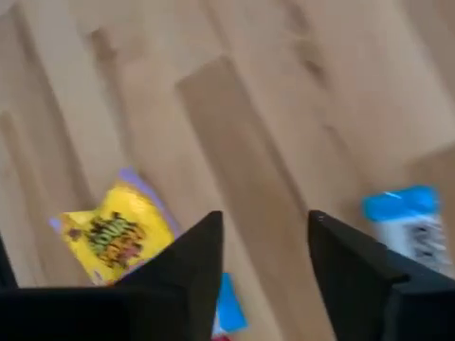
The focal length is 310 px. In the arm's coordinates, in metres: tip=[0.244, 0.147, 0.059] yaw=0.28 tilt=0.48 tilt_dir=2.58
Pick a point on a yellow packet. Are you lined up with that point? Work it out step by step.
Yellow packet: at (118, 235)
Spot straight below the gripper: (300, 202)
Error right in the image ~ -0.114 m
Error up in the image ~ -0.023 m
Image right, in the arm's axes = (cos(yaw), sin(yaw)) = (cos(0.28), sin(0.28)) = (0.961, 0.276)
Image up, in the arm's axes = (-sin(yaw), cos(yaw)) = (-0.276, 0.961)
Move = error right * image right + error up * image up = -0.114 * (0.961, 0.276) + (-0.023) * (-0.276, 0.961) = (-0.103, -0.054) m
Target = tip + move = (0.244, 0.147) + (-0.103, -0.054) = (0.141, 0.093) m
Length of the move = sqrt((-0.103)**2 + (-0.054)**2) = 0.116 m
Lined up (within 0.02 m)? 0.116 >= 0.02, so no
